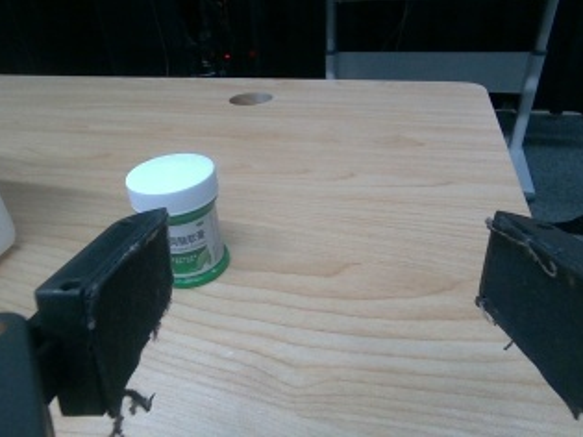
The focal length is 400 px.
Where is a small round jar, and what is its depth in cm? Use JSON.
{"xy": [171, 182], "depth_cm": 17.7}
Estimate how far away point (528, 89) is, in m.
1.439
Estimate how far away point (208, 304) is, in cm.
18.7
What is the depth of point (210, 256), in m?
0.198
